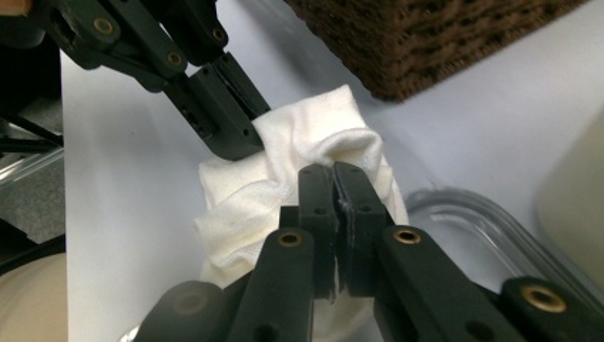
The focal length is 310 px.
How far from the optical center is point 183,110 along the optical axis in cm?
11.9

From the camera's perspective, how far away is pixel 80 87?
0.24 m

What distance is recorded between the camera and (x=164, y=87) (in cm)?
11.3

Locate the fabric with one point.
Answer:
(299,156)

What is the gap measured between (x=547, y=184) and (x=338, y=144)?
99 millimetres

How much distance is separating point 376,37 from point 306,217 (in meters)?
0.11

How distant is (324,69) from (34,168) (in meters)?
1.46

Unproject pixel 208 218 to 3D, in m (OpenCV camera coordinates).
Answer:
(-0.031, 0.016, 0.103)

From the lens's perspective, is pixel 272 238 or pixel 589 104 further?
pixel 589 104

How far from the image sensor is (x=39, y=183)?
1.16m

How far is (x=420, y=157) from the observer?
5.97 inches

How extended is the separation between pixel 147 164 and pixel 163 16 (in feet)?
0.30

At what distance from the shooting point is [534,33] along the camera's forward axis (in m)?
0.18

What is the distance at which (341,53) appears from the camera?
0.19 meters

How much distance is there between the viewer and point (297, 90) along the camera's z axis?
192 mm

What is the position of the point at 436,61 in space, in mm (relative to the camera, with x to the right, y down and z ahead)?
(69, -55, 157)

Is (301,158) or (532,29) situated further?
(532,29)

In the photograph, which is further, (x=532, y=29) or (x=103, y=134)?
(x=103, y=134)
